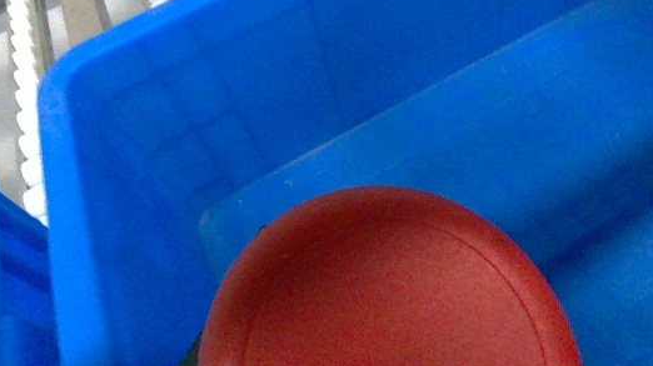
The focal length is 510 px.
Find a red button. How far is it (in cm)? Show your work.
Position in the image: (393, 314)
Opposite edges: (213, 302), (559, 302)
Span in pixels = 559 - 213 = 346 px
Real span ~ 4.4 cm
Distance = focal length * real span / span in pixels = 510 * 4.4 / 346 = 6.5 cm
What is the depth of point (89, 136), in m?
0.235
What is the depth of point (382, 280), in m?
0.065
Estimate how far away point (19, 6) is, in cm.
66.2
